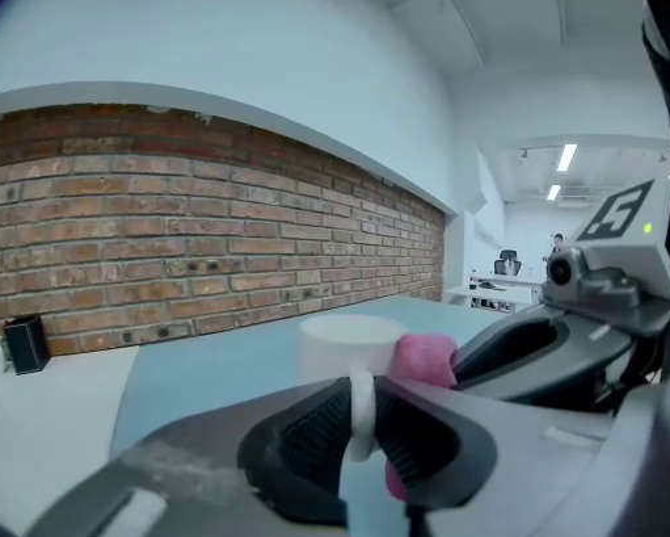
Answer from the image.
What's the z-distance of the spot at (401,250) from the camera? Tell me briefly. Somewhere near 115.8 centimeters.
how far away is the spot at (471,167) from the camera in this shot
Tell me briefly. 137.5 centimeters.
The spot at (467,210) — depth? Tell me briefly. I'd say 149.5 centimeters.
